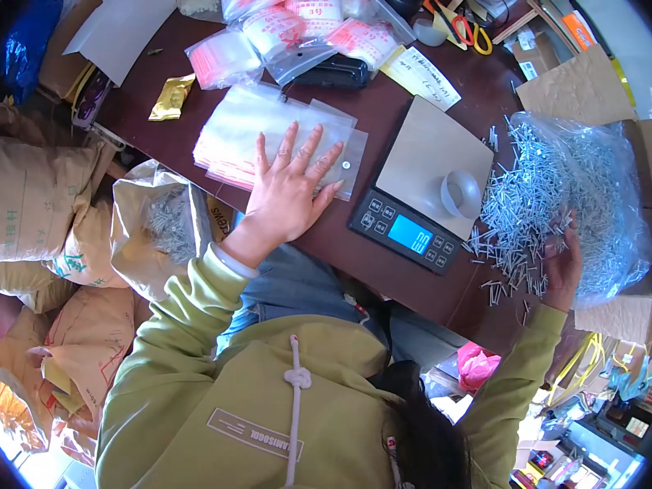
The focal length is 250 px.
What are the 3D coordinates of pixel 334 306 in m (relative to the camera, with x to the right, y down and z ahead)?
(0.014, 0.102, 0.402)

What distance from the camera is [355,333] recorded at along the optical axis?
324mm

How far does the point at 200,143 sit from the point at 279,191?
0.447ft

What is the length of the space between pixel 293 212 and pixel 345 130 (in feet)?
0.466

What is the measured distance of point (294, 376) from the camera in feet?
0.677

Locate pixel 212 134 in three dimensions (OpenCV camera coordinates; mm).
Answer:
(-151, -146, 287)

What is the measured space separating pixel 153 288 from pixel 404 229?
1.404 feet

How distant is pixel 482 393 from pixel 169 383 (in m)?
0.425

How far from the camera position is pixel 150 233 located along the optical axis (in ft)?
1.596

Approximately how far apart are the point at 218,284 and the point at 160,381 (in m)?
0.125

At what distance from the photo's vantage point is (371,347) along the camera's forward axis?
1.059 feet

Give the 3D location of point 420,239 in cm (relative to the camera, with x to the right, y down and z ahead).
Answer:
(13.0, -0.7, 32.9)

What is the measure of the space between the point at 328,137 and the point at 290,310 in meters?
0.248

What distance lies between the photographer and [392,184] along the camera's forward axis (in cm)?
30.0

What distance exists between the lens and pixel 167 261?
1.435ft

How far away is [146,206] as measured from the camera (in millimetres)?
457

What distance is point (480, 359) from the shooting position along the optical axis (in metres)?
0.633

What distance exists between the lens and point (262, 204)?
288 millimetres
